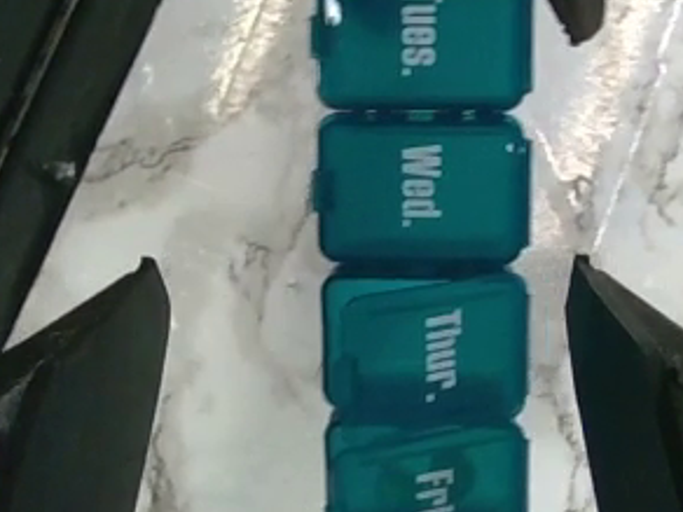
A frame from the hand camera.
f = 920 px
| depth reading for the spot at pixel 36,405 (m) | 0.099 |
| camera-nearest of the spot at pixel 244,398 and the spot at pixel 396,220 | spot at pixel 396,220 |
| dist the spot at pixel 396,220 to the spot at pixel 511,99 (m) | 0.030 |
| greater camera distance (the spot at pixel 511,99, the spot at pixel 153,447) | spot at pixel 153,447 |
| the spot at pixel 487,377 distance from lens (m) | 0.167 |
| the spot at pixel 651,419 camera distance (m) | 0.101 |
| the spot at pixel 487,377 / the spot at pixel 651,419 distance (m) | 0.067 |
